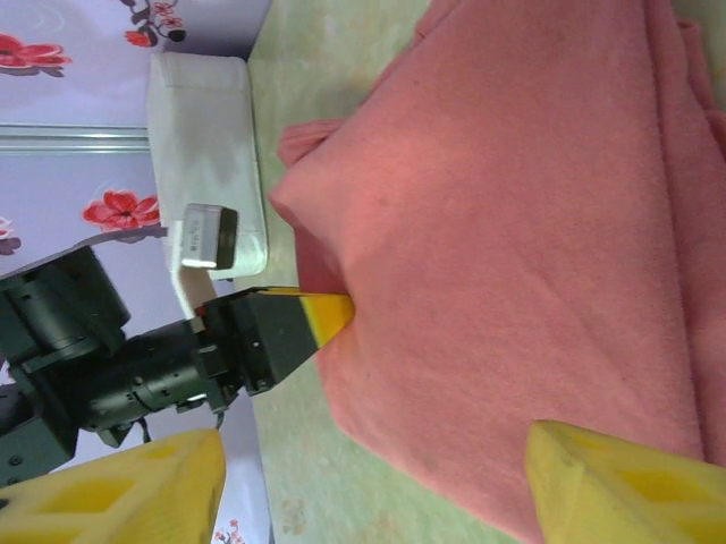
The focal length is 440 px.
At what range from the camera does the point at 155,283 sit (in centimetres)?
72.1

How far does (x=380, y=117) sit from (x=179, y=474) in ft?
0.551

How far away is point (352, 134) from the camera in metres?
0.220

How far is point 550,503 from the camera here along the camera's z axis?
0.273ft

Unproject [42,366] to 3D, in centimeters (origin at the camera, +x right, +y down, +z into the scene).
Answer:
(-18.8, 5.5, 25.3)

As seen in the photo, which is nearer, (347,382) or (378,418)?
(378,418)

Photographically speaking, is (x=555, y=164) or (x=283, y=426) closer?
(x=555, y=164)

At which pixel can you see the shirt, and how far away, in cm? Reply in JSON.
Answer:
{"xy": [511, 227], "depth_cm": 16.2}

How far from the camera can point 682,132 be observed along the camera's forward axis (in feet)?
0.382

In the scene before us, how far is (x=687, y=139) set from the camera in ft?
0.381

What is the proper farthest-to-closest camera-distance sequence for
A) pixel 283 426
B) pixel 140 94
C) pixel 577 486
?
pixel 140 94 > pixel 283 426 > pixel 577 486

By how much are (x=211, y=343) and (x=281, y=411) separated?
12.15 inches

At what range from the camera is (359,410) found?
0.272m

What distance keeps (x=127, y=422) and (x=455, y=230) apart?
0.248 metres

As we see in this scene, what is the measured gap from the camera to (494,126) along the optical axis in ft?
0.521

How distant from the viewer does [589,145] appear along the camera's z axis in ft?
0.435

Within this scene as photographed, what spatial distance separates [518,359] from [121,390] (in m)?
0.237

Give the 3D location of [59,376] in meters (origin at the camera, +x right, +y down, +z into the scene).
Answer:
(-0.190, 0.064, 0.270)
